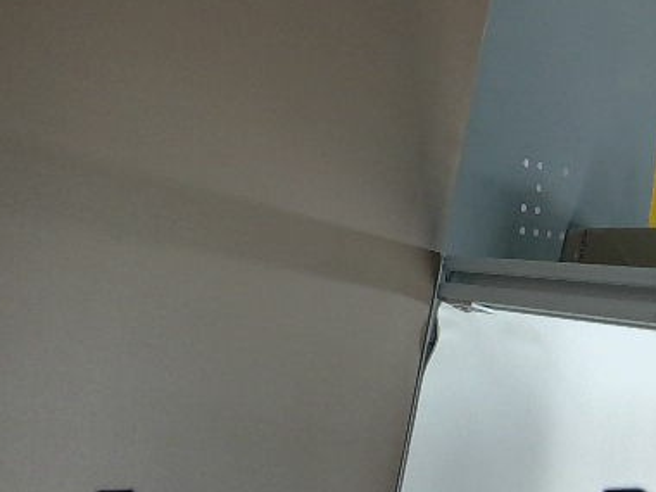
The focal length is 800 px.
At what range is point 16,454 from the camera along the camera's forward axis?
370 millimetres

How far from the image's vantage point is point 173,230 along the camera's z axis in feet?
1.342

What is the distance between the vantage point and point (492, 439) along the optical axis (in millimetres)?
578

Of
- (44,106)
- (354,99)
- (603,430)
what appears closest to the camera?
(44,106)

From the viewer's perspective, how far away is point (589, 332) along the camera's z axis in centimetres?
64.5

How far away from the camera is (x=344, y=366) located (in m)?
0.485

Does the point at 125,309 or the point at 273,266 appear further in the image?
the point at 273,266

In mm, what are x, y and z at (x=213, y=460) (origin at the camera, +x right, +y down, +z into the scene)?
(-62, 116, 435)

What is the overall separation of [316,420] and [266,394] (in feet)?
0.133

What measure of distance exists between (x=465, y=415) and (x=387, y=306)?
11.2cm

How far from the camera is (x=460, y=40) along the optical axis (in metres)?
0.520

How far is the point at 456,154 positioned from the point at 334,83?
0.348 ft

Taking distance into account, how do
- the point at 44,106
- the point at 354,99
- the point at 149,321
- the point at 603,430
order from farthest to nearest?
1. the point at 603,430
2. the point at 354,99
3. the point at 149,321
4. the point at 44,106

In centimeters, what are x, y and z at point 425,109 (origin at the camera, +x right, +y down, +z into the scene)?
(6.2, -8.7, 50.8)

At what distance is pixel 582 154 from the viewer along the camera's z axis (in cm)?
157.7

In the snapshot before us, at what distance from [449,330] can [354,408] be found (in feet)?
0.301

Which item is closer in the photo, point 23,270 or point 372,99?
point 23,270

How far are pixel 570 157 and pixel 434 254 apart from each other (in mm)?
1120

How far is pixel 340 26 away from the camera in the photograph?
46.4 centimetres

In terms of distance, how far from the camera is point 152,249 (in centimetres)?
40.3

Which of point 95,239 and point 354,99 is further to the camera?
point 354,99

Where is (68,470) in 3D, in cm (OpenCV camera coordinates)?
(-12.5, 10.8, 38.6)

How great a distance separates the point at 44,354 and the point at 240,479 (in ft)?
0.448
